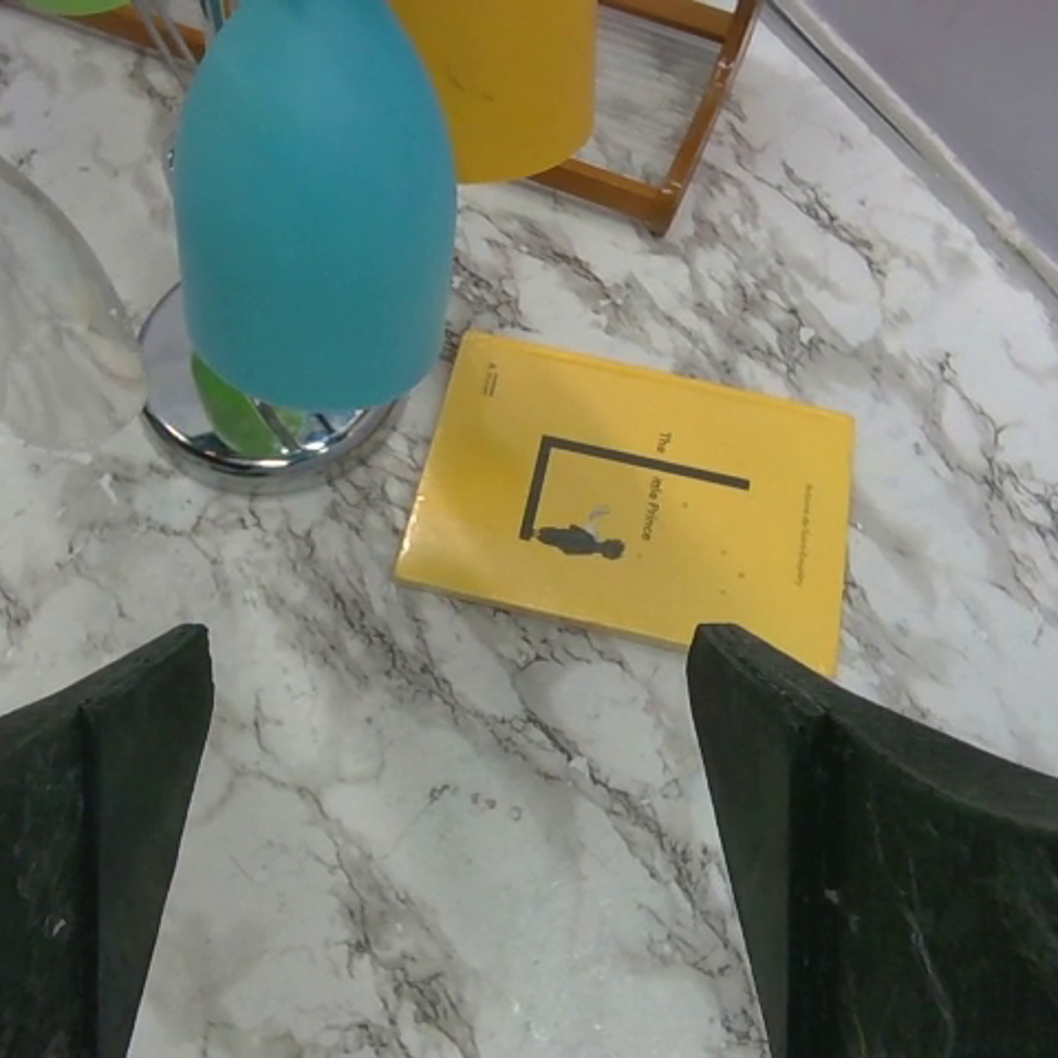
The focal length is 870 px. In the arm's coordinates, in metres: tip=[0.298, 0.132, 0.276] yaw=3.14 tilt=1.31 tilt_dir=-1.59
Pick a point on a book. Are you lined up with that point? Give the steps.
Book: at (631, 519)
Spot straight below the gripper: (438, 818)
Gap right in the image ≈ 0.094 m
Gap up in the image ≈ 0.140 m
Image right, in the arm's axes = (cos(yaw), sin(yaw)) = (cos(3.14), sin(3.14)) = (-1.000, 0.002)
Image up, in the arm's axes = (-sin(yaw), cos(yaw)) = (-0.002, -1.000)
Move = gap right * image right + gap up * image up = 0.094 * (-1.000, 0.002) + 0.140 * (-0.002, -1.000) = (-0.094, -0.140) m
Goal = tip + move = (0.298, 0.132) + (-0.094, -0.140) = (0.204, -0.008) m
Distance to move = sqrt((-0.094)^2 + (-0.140)^2) = 0.169 m
Lined up (within 0.02 m)? 0.169 >= 0.02, so no
